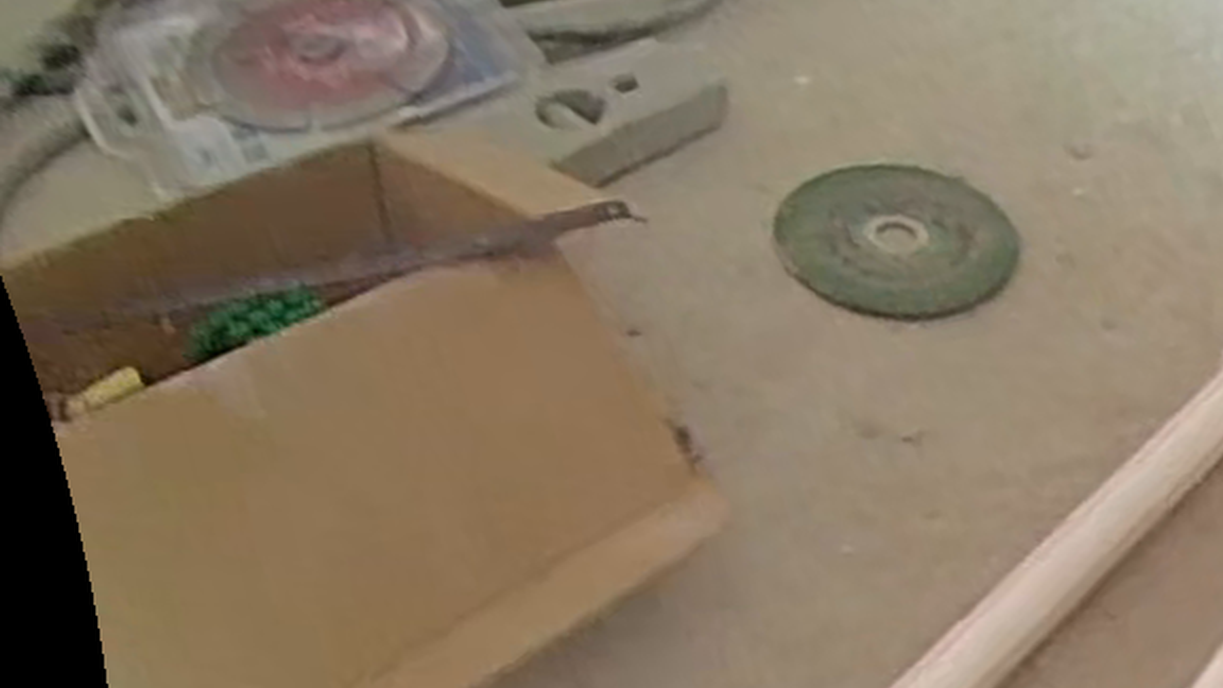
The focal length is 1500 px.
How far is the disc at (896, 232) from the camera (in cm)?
58.8
